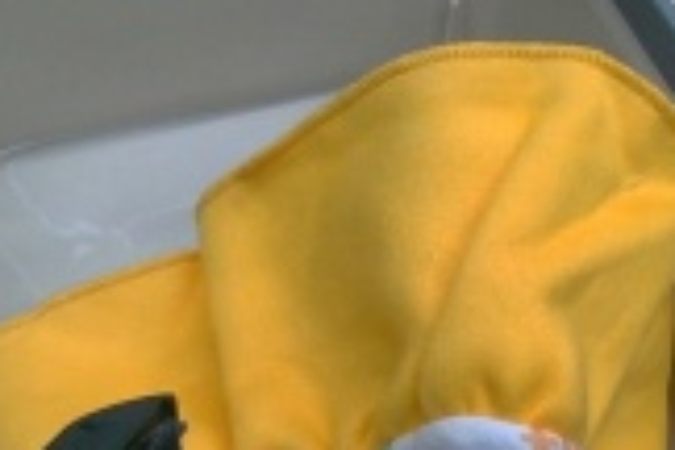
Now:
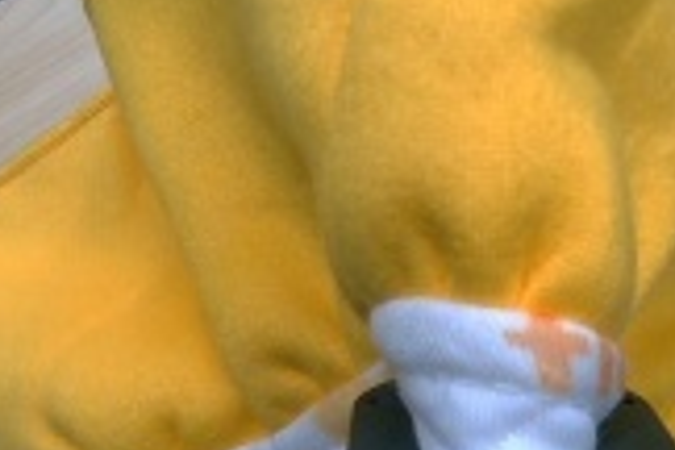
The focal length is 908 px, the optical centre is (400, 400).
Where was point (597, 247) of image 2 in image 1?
moved
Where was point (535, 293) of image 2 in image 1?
moved
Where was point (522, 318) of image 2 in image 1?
moved
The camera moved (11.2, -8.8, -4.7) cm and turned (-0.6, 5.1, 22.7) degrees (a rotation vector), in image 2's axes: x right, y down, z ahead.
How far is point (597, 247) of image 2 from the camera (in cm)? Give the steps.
Same point in image 1: it moved, so can't triangulate
Estimated depth ≈ 7.9 cm
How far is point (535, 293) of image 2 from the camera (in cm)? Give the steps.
Same point in image 1: it moved, so can't triangulate
Estimated depth ≈ 8.1 cm
